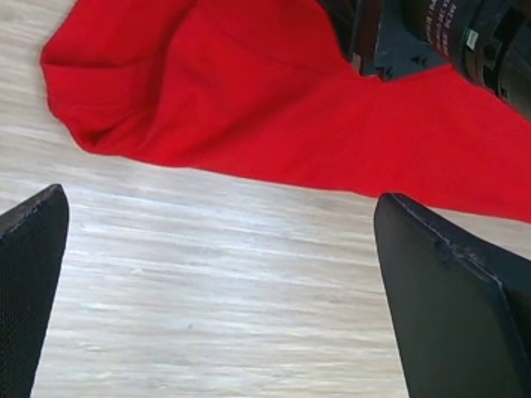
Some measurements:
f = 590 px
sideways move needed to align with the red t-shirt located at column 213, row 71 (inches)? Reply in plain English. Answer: To line the gripper up with the red t-shirt located at column 213, row 71, it needs to move 0.4 inches left.
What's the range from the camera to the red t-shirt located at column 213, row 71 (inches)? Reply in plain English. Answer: From where the picture was taken, the red t-shirt located at column 213, row 71 is about 13.0 inches away.
